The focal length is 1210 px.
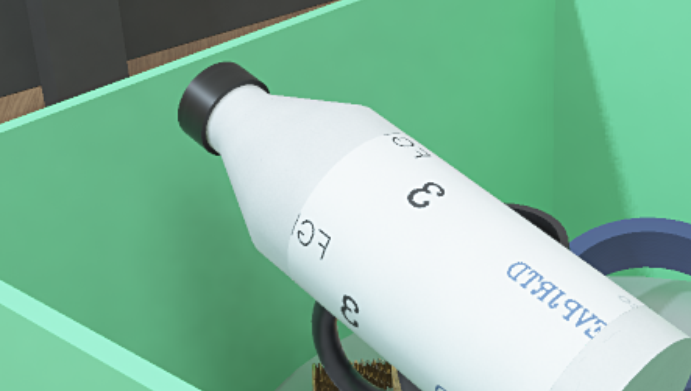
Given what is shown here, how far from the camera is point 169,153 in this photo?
0.480 m

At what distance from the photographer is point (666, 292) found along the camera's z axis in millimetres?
556

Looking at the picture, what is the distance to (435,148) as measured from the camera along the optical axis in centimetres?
60.6

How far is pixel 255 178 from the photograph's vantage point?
374 millimetres

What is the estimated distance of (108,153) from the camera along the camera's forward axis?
459mm

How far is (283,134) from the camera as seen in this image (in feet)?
1.224

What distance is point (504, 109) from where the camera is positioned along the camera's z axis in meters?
0.642
